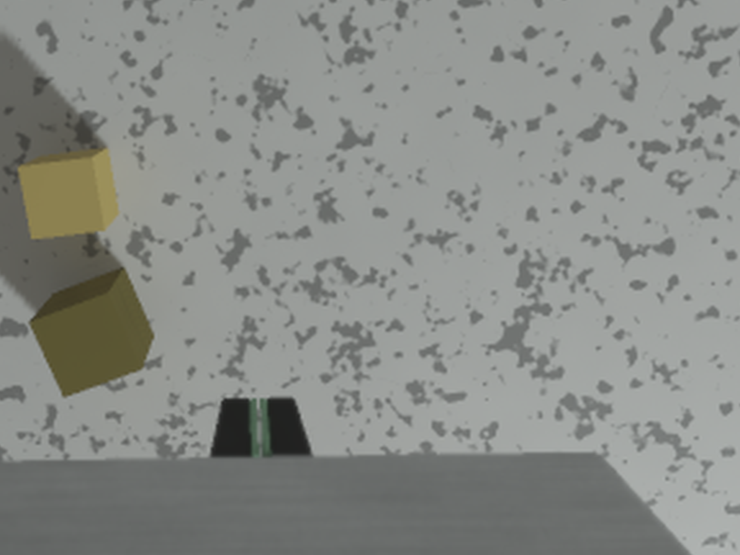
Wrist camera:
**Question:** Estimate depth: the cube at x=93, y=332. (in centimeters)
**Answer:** approximately 25.4 cm

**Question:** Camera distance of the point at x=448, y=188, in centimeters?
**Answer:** approximately 29.2 cm

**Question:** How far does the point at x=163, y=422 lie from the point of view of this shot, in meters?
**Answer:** approximately 0.305 m

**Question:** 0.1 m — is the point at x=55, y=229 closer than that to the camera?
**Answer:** nope

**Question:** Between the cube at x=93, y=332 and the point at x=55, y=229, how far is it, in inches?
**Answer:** approximately 1.6 in

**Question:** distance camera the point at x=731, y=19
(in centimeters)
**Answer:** approximately 28.9 cm

